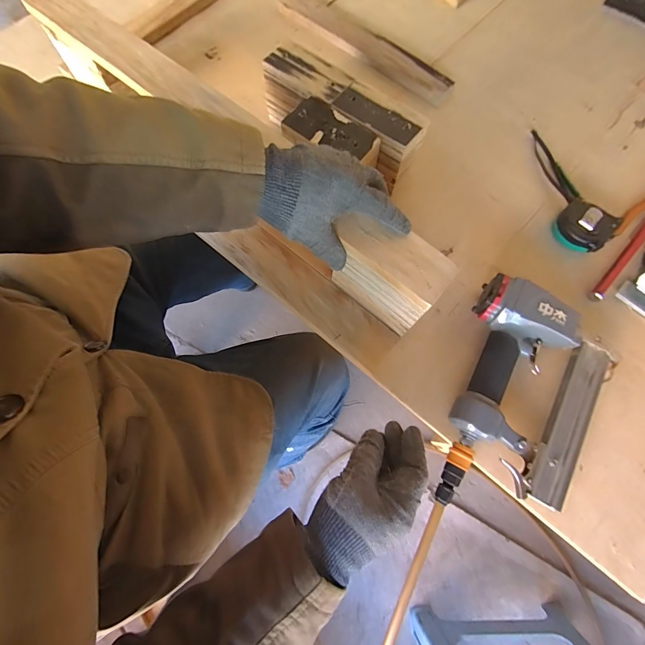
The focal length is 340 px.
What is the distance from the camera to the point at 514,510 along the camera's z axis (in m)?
0.916

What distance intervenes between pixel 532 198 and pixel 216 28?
62.1cm

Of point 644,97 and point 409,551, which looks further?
point 409,551

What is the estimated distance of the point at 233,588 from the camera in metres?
0.297

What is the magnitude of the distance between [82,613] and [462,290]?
468mm

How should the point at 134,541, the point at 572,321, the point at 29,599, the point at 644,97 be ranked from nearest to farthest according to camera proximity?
the point at 29,599, the point at 134,541, the point at 572,321, the point at 644,97

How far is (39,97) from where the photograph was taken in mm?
238

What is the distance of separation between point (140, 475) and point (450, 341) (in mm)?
387

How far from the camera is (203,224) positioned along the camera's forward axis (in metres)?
0.311

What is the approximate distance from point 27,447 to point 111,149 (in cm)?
20.5

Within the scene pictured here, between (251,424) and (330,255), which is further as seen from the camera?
(251,424)

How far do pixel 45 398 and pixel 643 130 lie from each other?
84.7cm

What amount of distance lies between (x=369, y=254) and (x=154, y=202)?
0.200 m

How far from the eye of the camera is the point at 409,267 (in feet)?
1.132

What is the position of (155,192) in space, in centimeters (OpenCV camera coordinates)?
(-13.3, -10.4, 27.2)

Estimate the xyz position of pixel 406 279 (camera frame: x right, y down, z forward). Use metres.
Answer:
(0.084, -0.043, 0.341)

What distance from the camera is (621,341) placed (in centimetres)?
44.2

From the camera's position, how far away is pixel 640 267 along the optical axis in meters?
0.460

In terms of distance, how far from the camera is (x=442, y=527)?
2.925ft

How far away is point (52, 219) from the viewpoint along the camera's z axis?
25.6 centimetres

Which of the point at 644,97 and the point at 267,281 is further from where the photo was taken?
the point at 644,97

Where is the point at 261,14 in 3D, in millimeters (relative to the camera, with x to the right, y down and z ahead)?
(-109, -554, 613)

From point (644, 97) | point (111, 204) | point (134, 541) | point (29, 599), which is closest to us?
point (29, 599)
